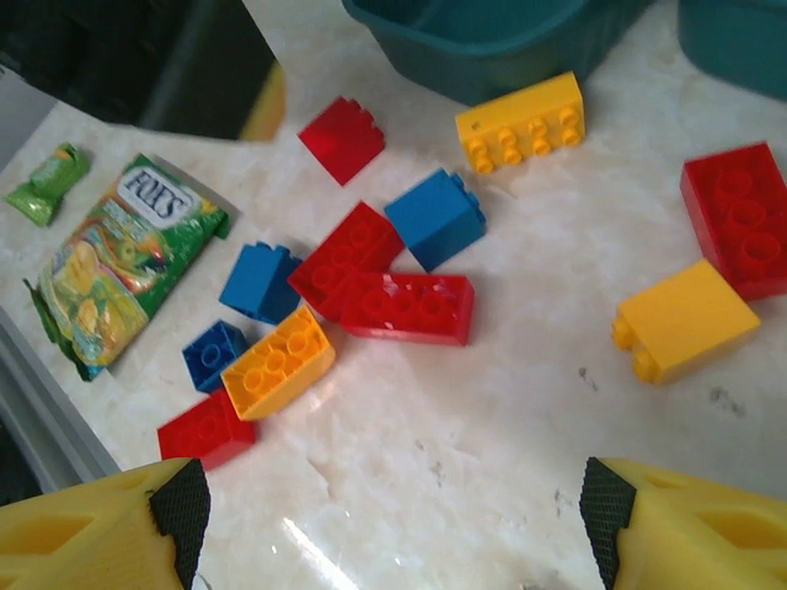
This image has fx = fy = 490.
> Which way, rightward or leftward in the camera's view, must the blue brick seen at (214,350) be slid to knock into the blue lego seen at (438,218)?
rightward
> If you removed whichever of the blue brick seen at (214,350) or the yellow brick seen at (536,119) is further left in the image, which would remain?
the yellow brick
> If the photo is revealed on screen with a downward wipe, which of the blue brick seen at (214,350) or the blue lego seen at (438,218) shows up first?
the blue lego
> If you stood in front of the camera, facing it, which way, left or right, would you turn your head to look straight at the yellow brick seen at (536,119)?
left
